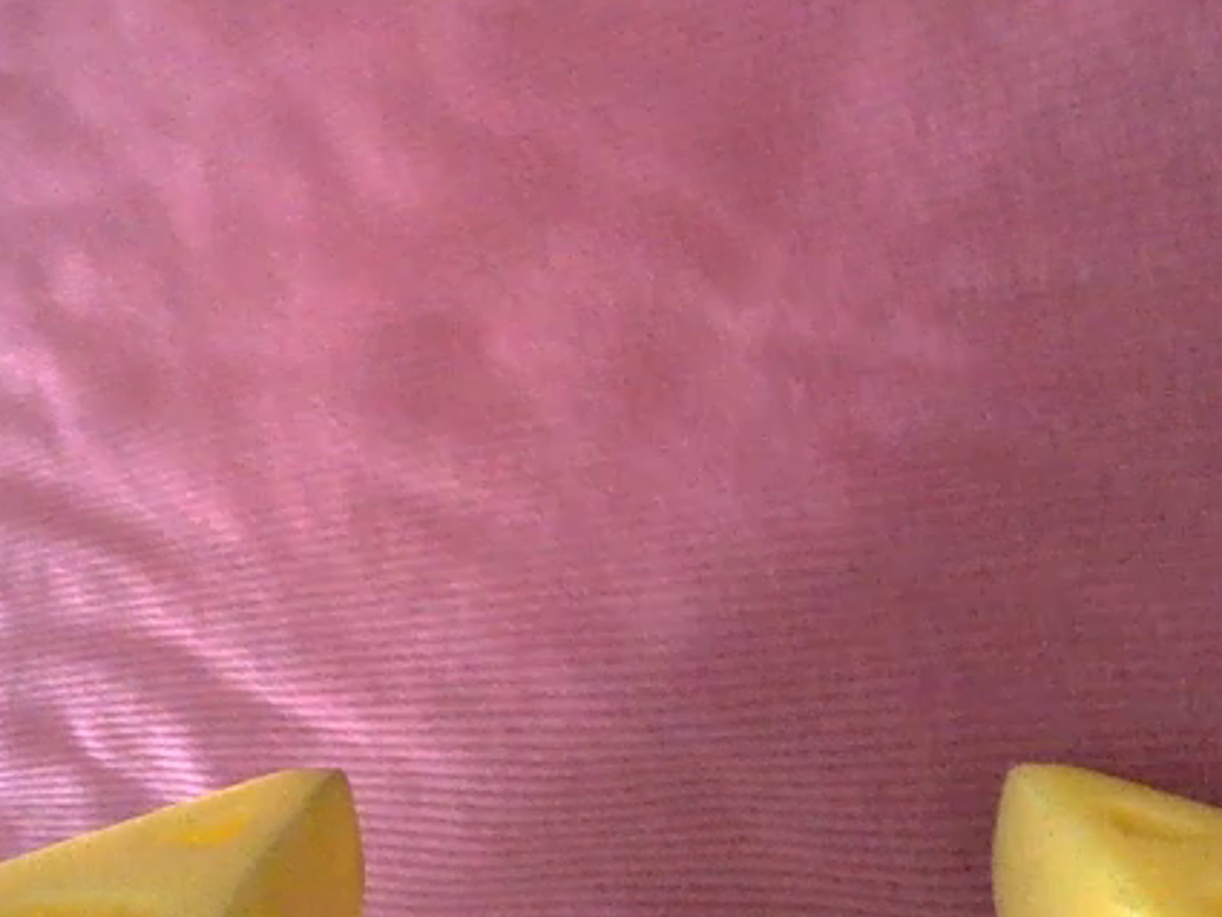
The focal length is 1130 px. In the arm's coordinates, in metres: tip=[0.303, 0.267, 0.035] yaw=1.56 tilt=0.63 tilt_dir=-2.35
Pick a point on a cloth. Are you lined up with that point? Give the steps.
Cloth: pixel (691, 286)
Where the gripper would land if it went straight down: (780, 745)
Offset right in the picture ≈ -0.008 m
Offset up in the picture ≈ 0.046 m
Picture right, in the arm's axes = (cos(yaw), sin(yaw)) = (cos(1.56), sin(1.56)) = (0.011, 1.000)
Picture up, in the arm's axes = (-sin(yaw), cos(yaw)) = (-1.000, 0.011)
Move = offset right * picture right + offset up * picture up = -0.008 * (0.011, 1.000) + 0.046 * (-1.000, 0.011) = (-0.046, -0.007) m
New position = tip + move = (0.303, 0.267) + (-0.046, -0.007) = (0.257, 0.260) m
Distance to move = sqrt((-0.046)^2 + (-0.007)^2) = 0.047 m
Lined up (within 0.02 m)? 0.047 >= 0.02, so no
